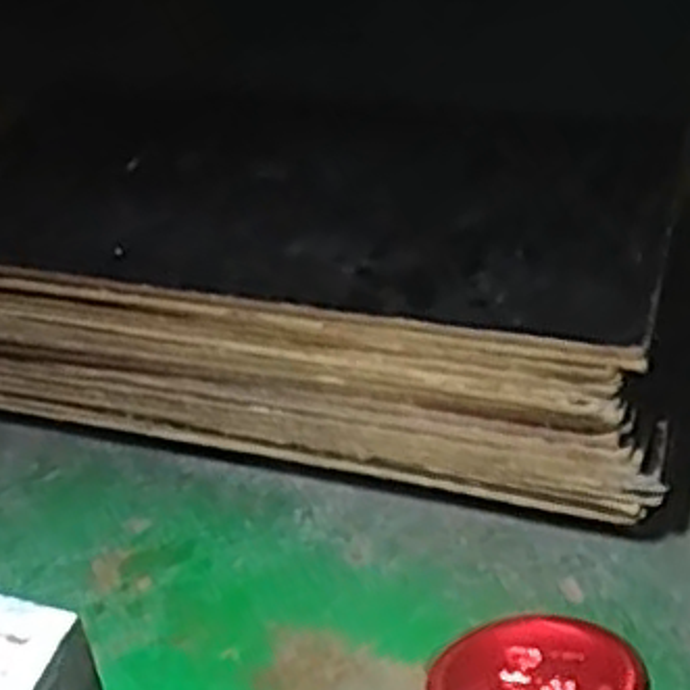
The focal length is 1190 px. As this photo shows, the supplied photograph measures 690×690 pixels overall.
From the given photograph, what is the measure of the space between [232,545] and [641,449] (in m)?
0.607

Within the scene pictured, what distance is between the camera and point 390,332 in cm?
158.9

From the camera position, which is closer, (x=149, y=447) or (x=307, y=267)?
(x=307, y=267)

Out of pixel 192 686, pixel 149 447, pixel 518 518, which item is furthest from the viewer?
pixel 149 447

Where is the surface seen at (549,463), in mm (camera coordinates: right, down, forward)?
(277, 161, 1633)

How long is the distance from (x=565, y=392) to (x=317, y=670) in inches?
19.88

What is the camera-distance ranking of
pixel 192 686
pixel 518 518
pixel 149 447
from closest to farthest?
pixel 192 686 → pixel 518 518 → pixel 149 447

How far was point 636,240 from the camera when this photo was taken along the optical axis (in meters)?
1.637

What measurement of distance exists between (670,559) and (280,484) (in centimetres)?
58.0

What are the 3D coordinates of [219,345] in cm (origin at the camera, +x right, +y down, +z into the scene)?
(-17.7, 0.0, 168.2)

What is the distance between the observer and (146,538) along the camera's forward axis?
1798mm

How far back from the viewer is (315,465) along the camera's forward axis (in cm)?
179.4

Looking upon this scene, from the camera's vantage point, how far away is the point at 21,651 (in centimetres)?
83.9

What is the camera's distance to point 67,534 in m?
1.820

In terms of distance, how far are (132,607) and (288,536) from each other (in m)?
0.247

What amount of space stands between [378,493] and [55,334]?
53.6cm

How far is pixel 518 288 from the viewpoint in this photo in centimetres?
160.6

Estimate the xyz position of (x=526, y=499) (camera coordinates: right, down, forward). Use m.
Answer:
(0.258, 0.219, 1.715)

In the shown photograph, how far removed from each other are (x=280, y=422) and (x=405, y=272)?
290mm

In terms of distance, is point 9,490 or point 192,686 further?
point 9,490

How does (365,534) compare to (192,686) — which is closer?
(192,686)

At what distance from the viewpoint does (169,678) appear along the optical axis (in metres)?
1.609

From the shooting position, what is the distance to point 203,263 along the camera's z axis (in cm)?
169.9
